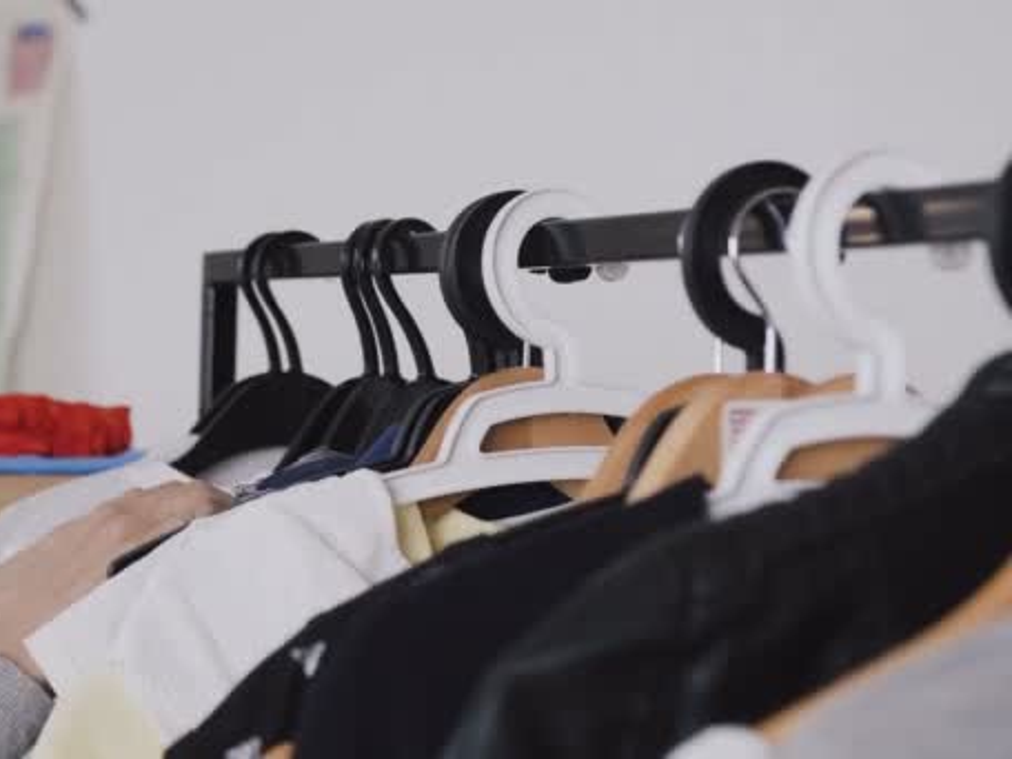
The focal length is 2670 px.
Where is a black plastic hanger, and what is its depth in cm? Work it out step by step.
Pixel: (467, 316)
Endpoints: (409, 464), (493, 194)
Size in pixels = √((493 − 409)² + (464 − 194)²) = 283 px
Actual size ≈ 21.0 cm
Distance = focal length × actual size ÷ size in pixels = 2670 × 21.0 ÷ 283 = 198.1 cm
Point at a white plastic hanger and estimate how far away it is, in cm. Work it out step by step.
Pixel: (851, 327)
Endpoints: (784, 496), (877, 154)
Size in pixels = √((877 − 784)² + (496 − 154)²) = 354 px
Actual size ≈ 21.1 cm
Distance = focal length × actual size ÷ size in pixels = 2670 × 21.1 ÷ 354 = 159.1 cm
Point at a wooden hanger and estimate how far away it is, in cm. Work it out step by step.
Pixel: (709, 447)
Endpoints: (658, 447), (891, 440)
Size in pixels = √((891 − 658)² + (447 − 440)²) = 233 px
Actual size ≈ 14.2 cm
Distance = focal length × actual size ÷ size in pixels = 2670 × 14.2 ÷ 233 = 162.7 cm
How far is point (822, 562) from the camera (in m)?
1.391
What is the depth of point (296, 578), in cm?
175.1
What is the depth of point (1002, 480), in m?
1.463
